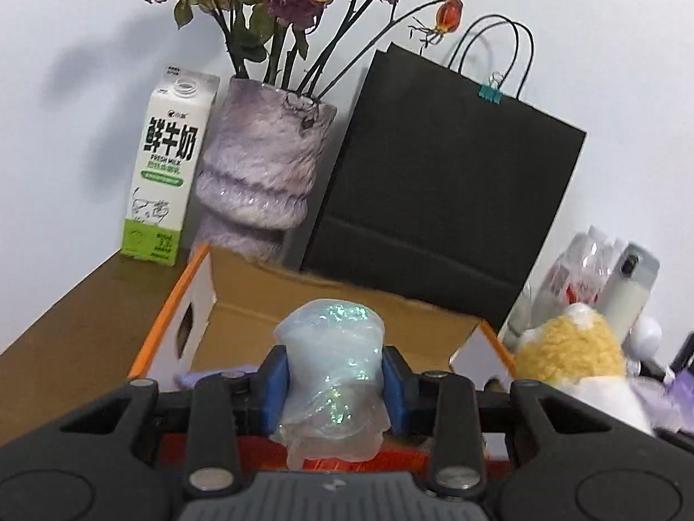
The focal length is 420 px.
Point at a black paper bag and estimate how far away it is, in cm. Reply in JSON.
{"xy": [447, 186], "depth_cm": 44.4}
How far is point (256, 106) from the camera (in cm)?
39.7
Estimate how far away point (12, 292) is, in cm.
61.9
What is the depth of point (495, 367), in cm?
41.5
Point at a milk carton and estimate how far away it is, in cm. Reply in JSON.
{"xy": [178, 110], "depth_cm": 42.0}
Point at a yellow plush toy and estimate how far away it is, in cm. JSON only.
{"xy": [572, 352], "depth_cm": 17.7}
